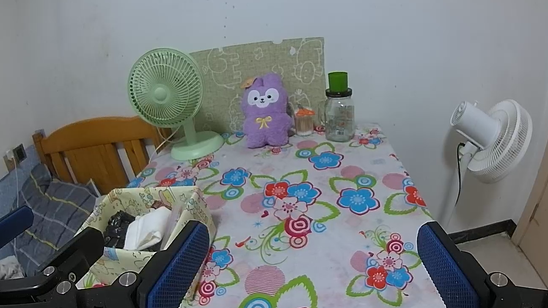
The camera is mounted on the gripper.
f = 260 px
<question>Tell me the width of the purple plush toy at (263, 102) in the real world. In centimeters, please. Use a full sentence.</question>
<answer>The width of the purple plush toy at (263, 102) is 12.2 cm.</answer>
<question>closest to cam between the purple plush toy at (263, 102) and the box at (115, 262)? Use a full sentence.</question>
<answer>Of the purple plush toy at (263, 102) and the box at (115, 262), the camera is closer to the box.</answer>
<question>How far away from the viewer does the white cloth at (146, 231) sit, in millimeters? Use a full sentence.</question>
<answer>The camera sees the white cloth at (146, 231) at a depth of 302 mm.</answer>
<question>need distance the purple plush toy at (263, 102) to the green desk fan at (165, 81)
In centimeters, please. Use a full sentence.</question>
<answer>The segment joining the purple plush toy at (263, 102) and the green desk fan at (165, 81) has a length of 28.1 cm.</answer>
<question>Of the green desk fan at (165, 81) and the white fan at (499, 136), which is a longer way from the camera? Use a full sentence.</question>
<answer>Between the green desk fan at (165, 81) and the white fan at (499, 136), the more distant from the lens is the white fan.</answer>
